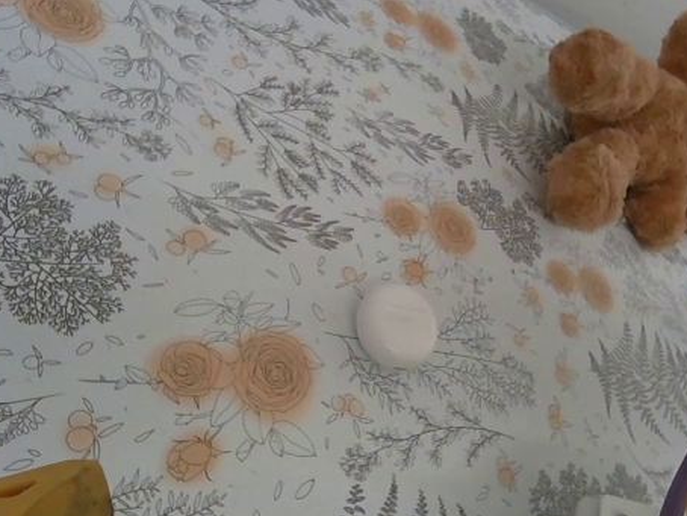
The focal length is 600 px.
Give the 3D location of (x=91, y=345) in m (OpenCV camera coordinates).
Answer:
(-0.108, 0.038, 0.263)

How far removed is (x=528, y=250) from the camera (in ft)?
1.455

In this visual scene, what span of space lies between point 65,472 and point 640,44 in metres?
0.829

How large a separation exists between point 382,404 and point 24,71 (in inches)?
9.69

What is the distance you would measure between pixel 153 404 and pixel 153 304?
4.7 cm

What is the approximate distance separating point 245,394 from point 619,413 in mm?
283

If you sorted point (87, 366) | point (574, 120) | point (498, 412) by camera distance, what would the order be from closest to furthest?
point (87, 366) < point (498, 412) < point (574, 120)

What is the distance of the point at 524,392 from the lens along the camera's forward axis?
37.9 cm

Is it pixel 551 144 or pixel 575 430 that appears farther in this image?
pixel 551 144

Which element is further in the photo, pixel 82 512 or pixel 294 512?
pixel 294 512

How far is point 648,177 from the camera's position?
516 mm

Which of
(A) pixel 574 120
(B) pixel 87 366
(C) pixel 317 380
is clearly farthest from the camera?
(A) pixel 574 120

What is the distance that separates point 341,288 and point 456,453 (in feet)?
0.375

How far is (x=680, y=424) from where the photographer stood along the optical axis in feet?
1.474

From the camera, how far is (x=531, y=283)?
1.405ft

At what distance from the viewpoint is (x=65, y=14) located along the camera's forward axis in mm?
327

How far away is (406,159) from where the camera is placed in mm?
415

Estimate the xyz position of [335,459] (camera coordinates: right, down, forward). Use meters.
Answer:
(-0.004, 0.100, 0.296)

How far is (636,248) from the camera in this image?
525 millimetres

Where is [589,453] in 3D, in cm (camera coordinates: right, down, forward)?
(16.5, 13.1, 38.6)

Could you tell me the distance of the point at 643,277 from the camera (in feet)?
1.674

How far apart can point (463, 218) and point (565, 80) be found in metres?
0.134
